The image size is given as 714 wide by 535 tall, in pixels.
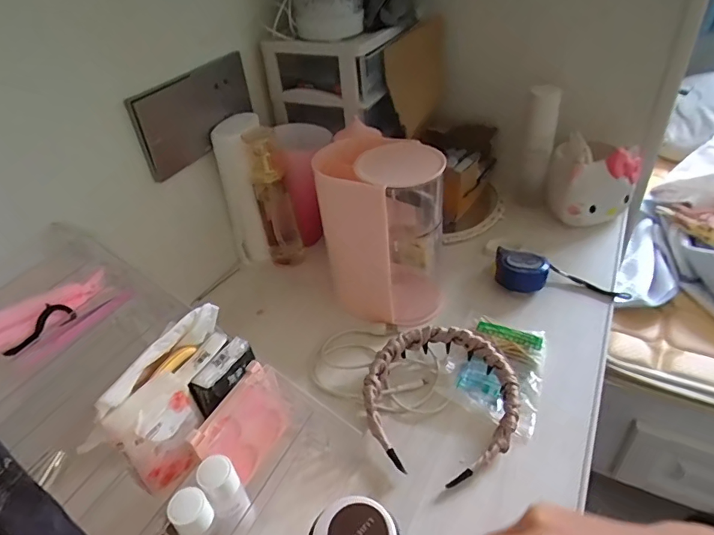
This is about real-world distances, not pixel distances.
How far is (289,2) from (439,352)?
0.455 meters

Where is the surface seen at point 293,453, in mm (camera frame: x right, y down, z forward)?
(-56, 164, 419)

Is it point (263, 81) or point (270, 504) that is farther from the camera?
point (263, 81)

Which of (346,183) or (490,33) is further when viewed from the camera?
(490,33)

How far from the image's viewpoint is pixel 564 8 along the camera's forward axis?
1.406 ft

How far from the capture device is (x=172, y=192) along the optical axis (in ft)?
1.919

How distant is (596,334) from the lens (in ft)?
1.700

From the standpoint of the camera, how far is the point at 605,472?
3.469ft

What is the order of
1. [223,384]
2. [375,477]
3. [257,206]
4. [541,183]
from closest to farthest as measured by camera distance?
1. [223,384]
2. [375,477]
3. [257,206]
4. [541,183]

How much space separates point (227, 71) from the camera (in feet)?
1.832

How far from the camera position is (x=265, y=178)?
557mm

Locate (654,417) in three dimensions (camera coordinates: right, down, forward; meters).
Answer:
(0.571, 0.287, 0.909)

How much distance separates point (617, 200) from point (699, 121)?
115.0cm

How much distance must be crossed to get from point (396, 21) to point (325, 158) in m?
0.252

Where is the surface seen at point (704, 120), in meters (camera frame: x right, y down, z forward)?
(1.085, -0.460, 1.480)

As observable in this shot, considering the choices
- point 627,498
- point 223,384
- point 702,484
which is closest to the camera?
point 223,384

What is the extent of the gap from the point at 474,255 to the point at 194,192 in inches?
14.52

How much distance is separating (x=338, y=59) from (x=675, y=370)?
84.8 centimetres

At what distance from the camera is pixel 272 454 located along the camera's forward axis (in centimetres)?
41.9

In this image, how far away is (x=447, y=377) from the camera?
0.468 metres

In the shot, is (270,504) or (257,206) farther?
(257,206)

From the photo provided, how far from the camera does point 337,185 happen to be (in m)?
0.446

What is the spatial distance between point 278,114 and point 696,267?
3.118 ft
